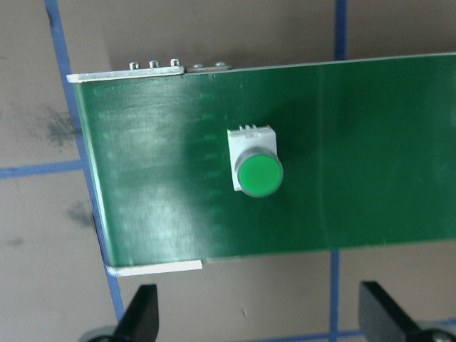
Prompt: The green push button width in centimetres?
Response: 2.9 centimetres

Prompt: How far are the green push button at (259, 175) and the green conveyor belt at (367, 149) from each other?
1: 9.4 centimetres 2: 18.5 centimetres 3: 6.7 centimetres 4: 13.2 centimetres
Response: 1

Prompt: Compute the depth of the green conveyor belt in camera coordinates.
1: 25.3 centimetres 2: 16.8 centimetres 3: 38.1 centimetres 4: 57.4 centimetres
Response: 1

